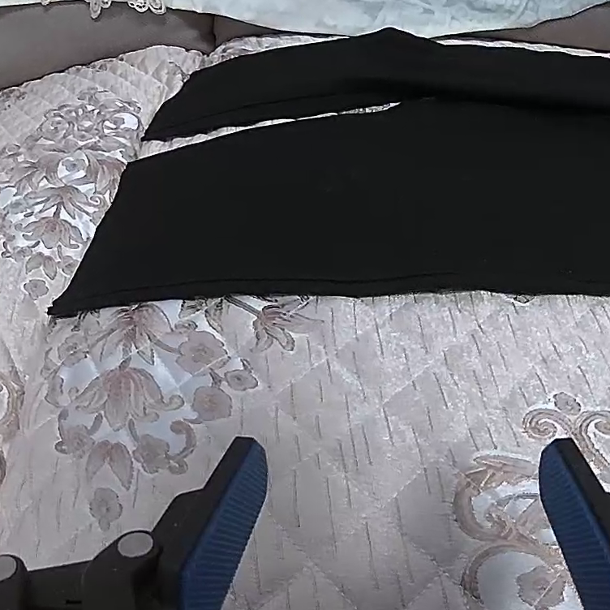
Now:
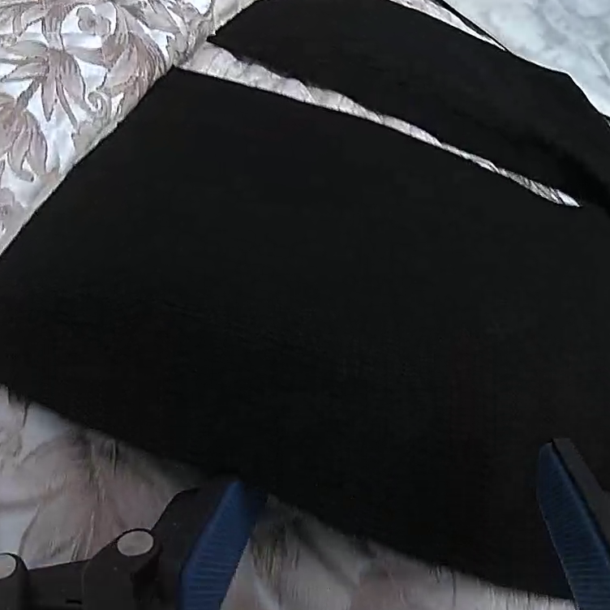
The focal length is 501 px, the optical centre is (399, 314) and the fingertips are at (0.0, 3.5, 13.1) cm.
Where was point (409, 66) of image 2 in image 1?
[270, 86]
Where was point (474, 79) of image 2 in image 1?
[317, 70]
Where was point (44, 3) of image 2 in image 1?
[40, 168]
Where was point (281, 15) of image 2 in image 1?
[180, 102]
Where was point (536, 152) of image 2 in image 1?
[371, 91]
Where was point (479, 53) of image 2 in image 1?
[321, 51]
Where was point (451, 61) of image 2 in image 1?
[299, 67]
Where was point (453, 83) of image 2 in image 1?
[301, 80]
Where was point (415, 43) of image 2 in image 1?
[274, 69]
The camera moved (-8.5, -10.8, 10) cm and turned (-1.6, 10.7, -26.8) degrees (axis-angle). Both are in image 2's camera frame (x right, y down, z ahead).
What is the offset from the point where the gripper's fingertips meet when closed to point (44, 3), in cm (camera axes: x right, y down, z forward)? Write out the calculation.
Match in image 1: (40, 168)
Lens distortion: too large to triangulate
Depth ≈ 16.3 cm
Right of the camera ≈ -17.5 cm
Down from the camera ≈ -15.3 cm
Offset = (right, down, depth) − fingertips = (-17.5, -15.3, 16.3) − (0.0, 3.5, 13.1) = (-17.5, -18.8, 3.2) cm
Would closing now pinch that exact spot? no
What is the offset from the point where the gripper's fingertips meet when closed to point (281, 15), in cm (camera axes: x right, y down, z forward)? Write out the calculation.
Match in image 1: (180, 102)
Lens distortion: too large to triangulate
Depth ≈ 24.2 cm
Right of the camera ≈ -6.7 cm
Down from the camera ≈ -17.0 cm
Offset = (right, down, depth) − fingertips = (-6.7, -17.0, 24.2) − (0.0, 3.5, 13.1) = (-6.7, -20.5, 11.1) cm
Would closing now pinch that exact spot? no
